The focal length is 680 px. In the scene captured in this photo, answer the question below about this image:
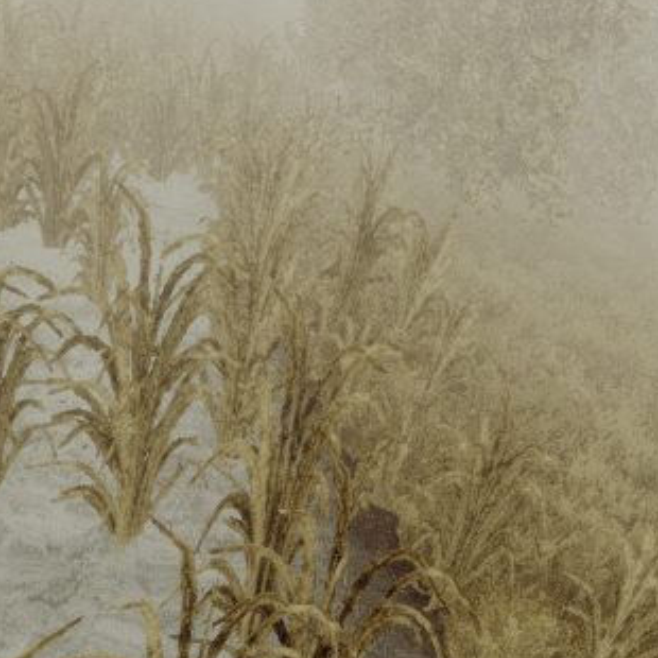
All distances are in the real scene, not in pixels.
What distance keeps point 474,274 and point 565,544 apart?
5.65m

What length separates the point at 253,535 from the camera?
10.8ft

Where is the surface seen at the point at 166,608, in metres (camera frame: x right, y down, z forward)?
(-0.83, 1.49, 3.85)

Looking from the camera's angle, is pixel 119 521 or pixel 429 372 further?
pixel 429 372

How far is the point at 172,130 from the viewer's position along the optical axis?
949cm

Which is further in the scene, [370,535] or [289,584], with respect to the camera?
[370,535]

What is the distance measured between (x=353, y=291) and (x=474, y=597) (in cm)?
268

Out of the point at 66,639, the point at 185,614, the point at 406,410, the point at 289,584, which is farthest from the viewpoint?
the point at 406,410

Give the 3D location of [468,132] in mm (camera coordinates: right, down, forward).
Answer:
(2262, -3138, 10535)

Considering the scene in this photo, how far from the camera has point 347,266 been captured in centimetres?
576

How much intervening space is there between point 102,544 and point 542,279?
7.86 meters

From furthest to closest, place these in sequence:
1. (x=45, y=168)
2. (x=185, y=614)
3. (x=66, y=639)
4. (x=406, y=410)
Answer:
(x=45, y=168) > (x=406, y=410) > (x=66, y=639) > (x=185, y=614)

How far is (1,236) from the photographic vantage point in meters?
7.35

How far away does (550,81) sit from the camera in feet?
32.1

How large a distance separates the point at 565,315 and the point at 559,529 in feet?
15.5

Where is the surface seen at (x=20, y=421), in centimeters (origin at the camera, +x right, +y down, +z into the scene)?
(-203, 62, 500)

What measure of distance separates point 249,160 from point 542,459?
177 inches

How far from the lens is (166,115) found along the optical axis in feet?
31.4

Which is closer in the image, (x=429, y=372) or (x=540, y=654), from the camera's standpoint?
(x=540, y=654)

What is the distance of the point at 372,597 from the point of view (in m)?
4.11

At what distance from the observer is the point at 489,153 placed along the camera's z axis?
427 inches

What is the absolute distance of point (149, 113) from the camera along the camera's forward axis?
943 centimetres

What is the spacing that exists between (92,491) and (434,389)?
3.07m
